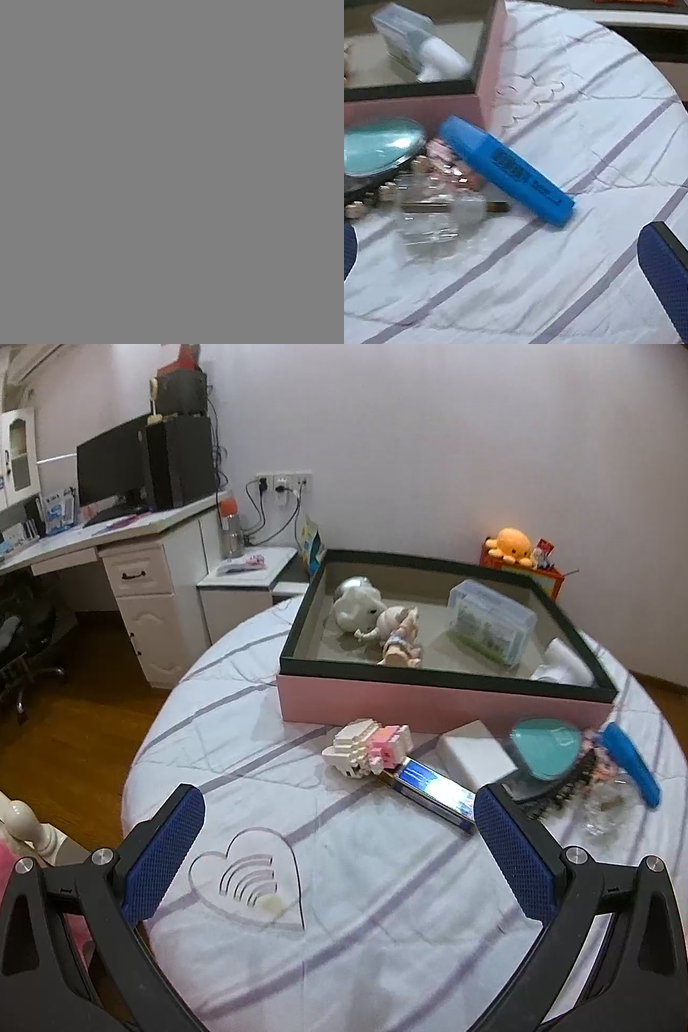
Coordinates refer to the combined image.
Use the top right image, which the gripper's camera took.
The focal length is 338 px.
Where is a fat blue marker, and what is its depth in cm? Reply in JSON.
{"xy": [507, 170], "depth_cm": 21.5}
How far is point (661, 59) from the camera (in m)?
1.059
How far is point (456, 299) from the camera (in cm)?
18.1
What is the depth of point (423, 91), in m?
0.248
